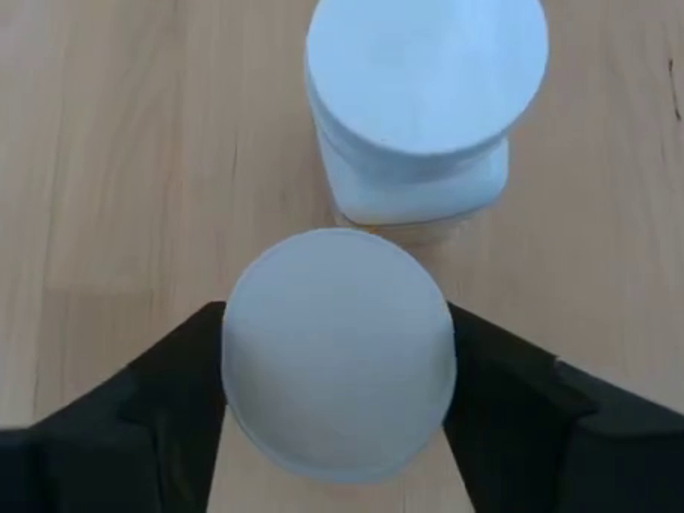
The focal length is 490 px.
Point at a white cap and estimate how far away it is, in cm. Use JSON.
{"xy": [336, 330], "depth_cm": 9.0}
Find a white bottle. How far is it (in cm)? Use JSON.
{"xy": [426, 48], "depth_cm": 7.7}
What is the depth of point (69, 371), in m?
0.164
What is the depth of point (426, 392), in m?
0.086
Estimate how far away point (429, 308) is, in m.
0.089
